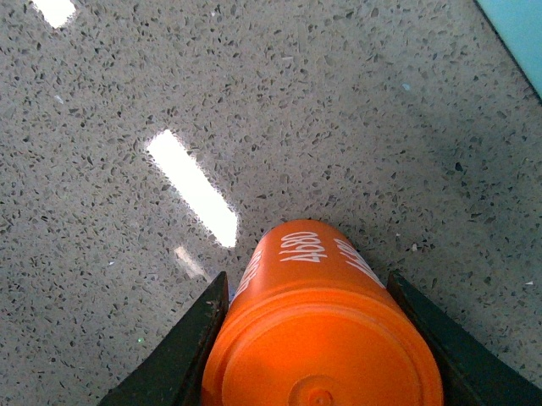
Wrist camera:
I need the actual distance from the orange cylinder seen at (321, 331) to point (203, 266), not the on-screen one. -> 9.1 cm
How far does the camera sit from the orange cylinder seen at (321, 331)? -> 6.3 cm
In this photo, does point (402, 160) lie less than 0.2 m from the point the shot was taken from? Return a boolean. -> True
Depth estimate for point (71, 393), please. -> 15.8 cm
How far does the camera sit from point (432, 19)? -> 12.7 cm
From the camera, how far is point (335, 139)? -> 13.5 cm
